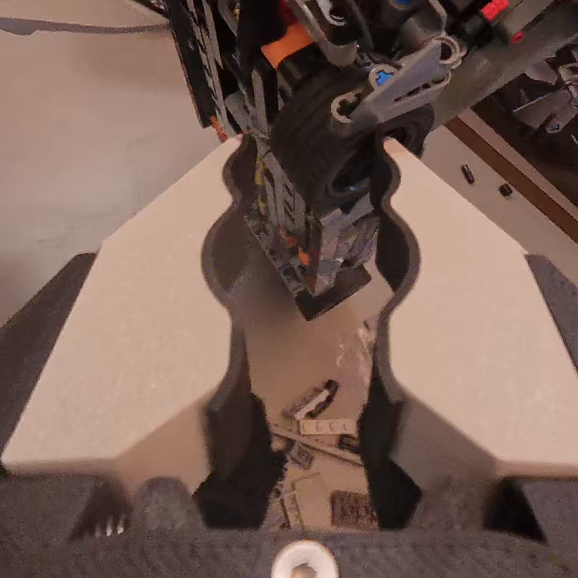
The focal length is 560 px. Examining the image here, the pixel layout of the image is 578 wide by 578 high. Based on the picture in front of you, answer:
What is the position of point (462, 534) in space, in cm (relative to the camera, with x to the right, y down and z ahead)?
(1.7, 2.2, 5.7)

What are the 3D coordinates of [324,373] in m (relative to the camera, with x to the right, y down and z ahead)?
(0.022, 0.047, 0.353)

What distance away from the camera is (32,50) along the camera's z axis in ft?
1.356

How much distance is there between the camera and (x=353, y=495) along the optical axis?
12.82 inches

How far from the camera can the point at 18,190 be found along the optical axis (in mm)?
365

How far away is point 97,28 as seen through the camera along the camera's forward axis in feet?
0.583

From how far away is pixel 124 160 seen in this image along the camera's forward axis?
0.389 m

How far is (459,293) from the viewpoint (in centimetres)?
8.6

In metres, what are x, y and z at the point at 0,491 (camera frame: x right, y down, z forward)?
(-0.031, 0.020, 0.066)

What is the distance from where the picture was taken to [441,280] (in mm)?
88

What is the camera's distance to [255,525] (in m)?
0.311

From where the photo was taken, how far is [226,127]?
0.205 meters
